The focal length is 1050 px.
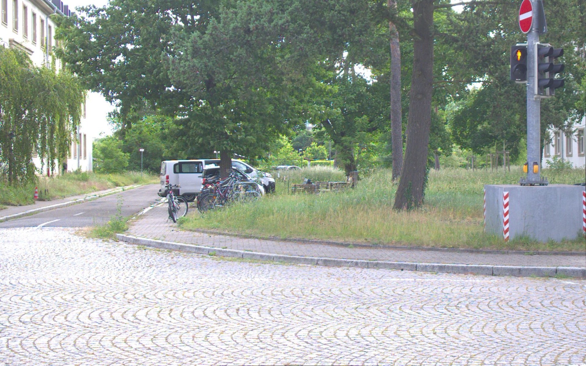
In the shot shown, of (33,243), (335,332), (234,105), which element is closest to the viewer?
(335,332)

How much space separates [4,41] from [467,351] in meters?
49.3

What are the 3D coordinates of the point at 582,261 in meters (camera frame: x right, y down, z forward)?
(4.46, 1.25, 16.00)

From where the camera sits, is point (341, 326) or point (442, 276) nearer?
point (341, 326)

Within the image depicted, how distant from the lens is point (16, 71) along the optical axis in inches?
1847

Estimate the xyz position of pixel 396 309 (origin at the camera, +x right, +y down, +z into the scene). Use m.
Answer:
(1.09, 1.34, 10.80)

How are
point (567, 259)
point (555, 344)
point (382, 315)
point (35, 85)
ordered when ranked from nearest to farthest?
point (555, 344) < point (382, 315) < point (567, 259) < point (35, 85)

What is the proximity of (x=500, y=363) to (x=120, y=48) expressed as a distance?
30.8 metres

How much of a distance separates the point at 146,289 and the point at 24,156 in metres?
35.4

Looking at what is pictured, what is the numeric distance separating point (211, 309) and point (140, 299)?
119 centimetres

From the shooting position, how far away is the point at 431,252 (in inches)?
693

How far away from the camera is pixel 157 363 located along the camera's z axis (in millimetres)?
8097

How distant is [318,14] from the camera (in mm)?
22197

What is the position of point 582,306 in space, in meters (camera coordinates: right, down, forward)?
(3.05, 1.32, 10.94)

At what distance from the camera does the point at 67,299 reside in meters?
11.7

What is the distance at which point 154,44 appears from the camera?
3560 centimetres

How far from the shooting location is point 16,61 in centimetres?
4663

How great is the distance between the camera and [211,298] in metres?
11.6

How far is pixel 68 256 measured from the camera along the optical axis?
701 inches

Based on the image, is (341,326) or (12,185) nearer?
(341,326)

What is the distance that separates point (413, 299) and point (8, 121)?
126 feet

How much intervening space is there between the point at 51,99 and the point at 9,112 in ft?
6.73

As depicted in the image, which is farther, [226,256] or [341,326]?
[226,256]
